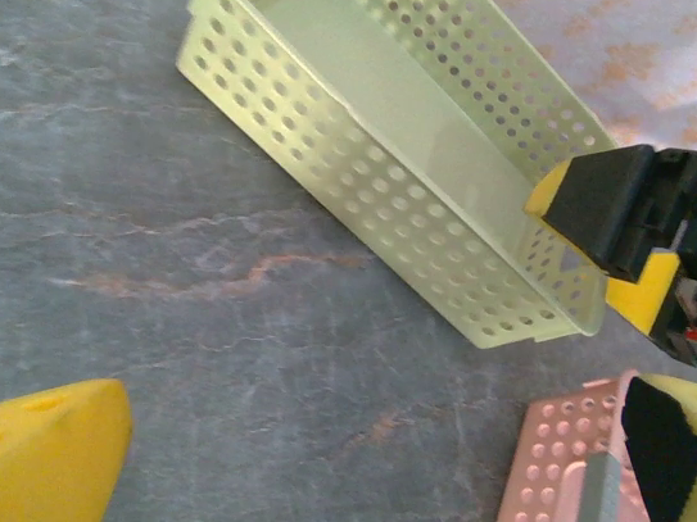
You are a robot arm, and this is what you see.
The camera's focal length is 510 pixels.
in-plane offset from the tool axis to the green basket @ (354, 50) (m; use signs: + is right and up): (-0.016, +0.016)
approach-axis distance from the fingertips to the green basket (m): 0.341
